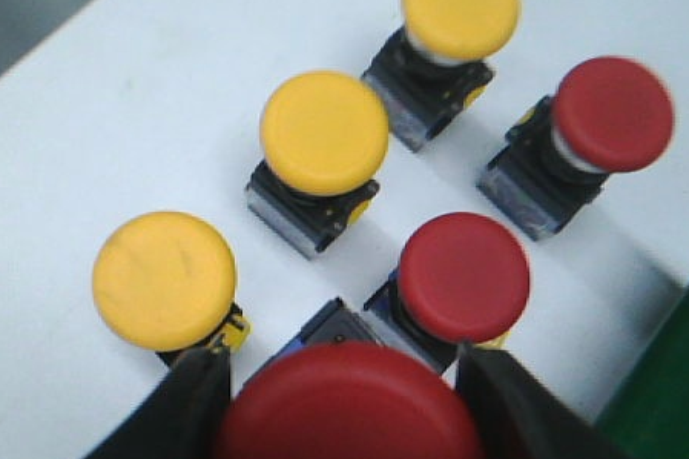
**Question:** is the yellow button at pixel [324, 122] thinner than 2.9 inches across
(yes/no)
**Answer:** Yes.

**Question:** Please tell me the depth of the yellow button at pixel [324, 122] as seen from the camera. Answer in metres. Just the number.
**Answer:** 0.219

